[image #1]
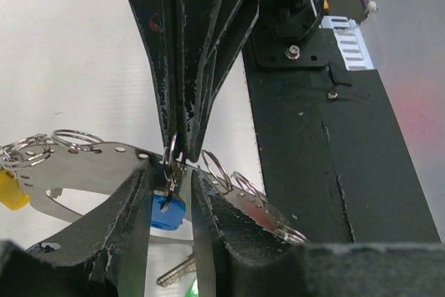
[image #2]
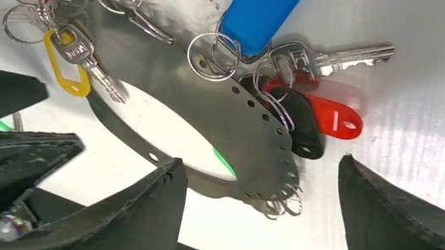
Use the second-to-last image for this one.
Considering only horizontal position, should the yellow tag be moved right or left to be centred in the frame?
Right.
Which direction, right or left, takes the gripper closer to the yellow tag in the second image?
Left.
